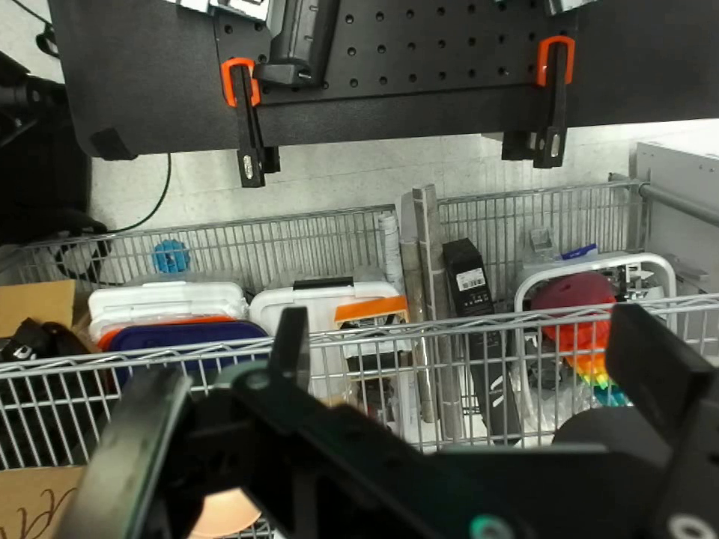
Question: How far from the camera would you say point (383, 365) is (mm)?
Answer: 1031 millimetres

Question: distance from camera to point (432, 315) (mm)?
Answer: 1163 millimetres

Question: Give me the depth of point (440, 20). Report lengths in mm.
Answer: 465 millimetres

Question: From this vantage point, how far off is point (412, 412) (mm)?
Answer: 1116 millimetres

Question: Find the distance between point (236, 321) and the camera. Report lengths in mm.
Answer: 1015 millimetres

